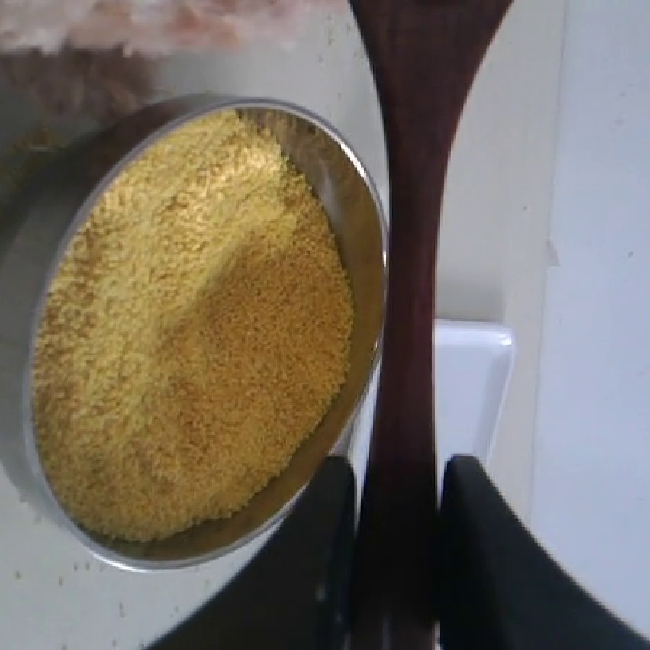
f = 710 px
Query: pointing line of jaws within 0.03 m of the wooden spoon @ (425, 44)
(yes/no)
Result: no
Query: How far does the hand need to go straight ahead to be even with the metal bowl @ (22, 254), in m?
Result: about 0.05 m
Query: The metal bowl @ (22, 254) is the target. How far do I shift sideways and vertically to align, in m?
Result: left: 0.08 m; up: 0.03 m
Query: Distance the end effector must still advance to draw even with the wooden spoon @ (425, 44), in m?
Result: about 0.01 m
